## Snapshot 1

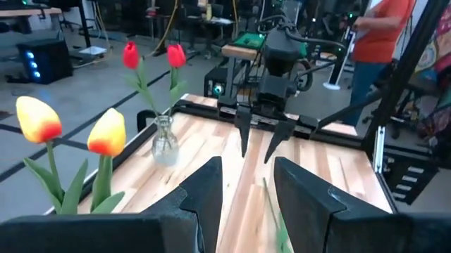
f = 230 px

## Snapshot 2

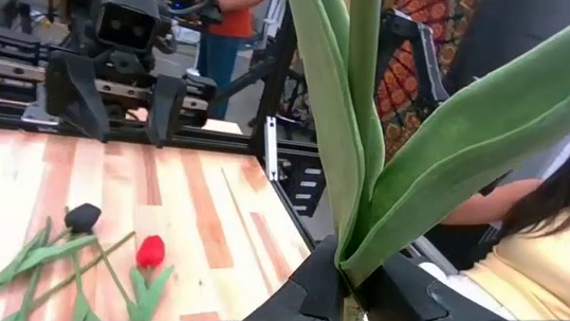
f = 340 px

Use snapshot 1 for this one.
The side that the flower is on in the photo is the left.
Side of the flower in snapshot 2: left.
